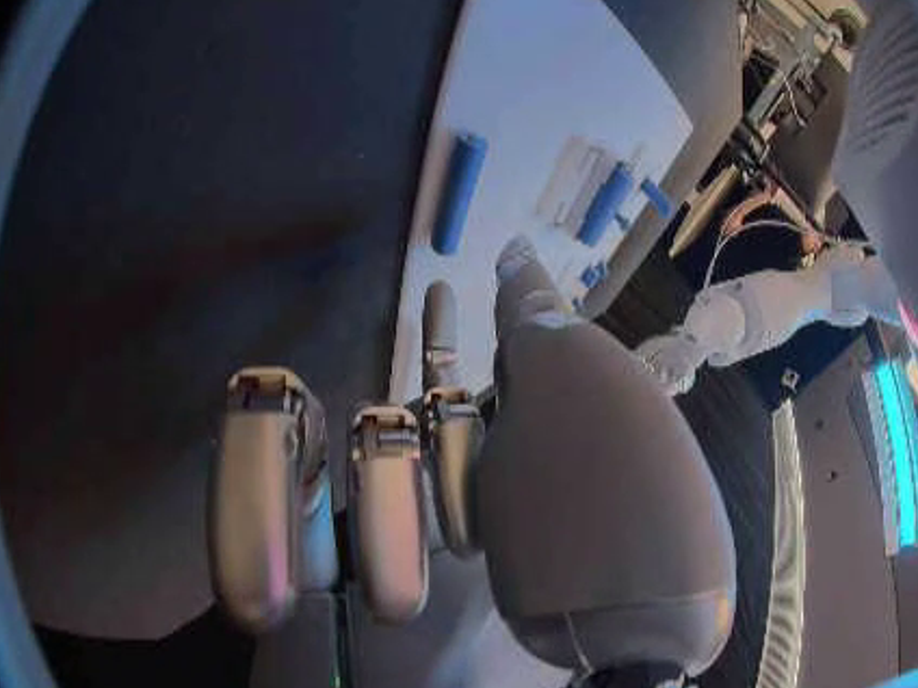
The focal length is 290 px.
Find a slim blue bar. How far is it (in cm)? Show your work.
Position in the image: (460, 189)
Endpoints: (443, 253), (472, 136)
Span in pixels = sqrt((472 - 443)^2 + (253 - 136)^2) = 121 px
Actual span: about 4.7 cm
Distance from the camera = focal length * actual span / span in pixels = 290 * 4.7 / 121 = 11.3 cm
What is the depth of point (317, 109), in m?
0.070
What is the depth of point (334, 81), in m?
0.067
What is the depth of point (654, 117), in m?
0.210
